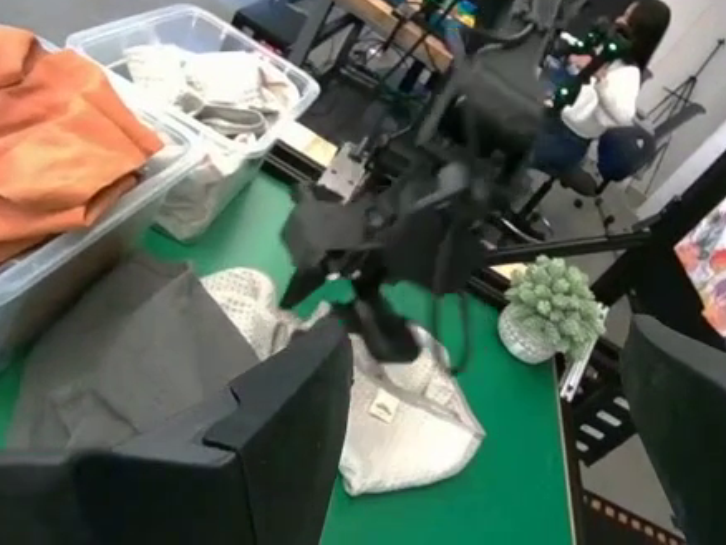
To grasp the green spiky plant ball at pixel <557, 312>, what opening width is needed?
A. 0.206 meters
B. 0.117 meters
B.
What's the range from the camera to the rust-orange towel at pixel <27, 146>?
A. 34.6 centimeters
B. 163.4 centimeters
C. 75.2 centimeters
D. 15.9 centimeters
A.
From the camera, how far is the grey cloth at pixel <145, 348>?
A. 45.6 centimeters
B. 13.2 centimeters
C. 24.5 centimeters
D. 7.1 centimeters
A.
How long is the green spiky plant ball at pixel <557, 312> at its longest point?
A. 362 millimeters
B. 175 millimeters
B.
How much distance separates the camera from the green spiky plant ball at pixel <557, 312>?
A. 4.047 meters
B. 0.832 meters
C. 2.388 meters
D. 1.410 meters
B.
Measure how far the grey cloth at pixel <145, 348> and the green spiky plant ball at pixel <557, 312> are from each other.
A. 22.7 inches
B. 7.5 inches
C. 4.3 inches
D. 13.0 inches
A.
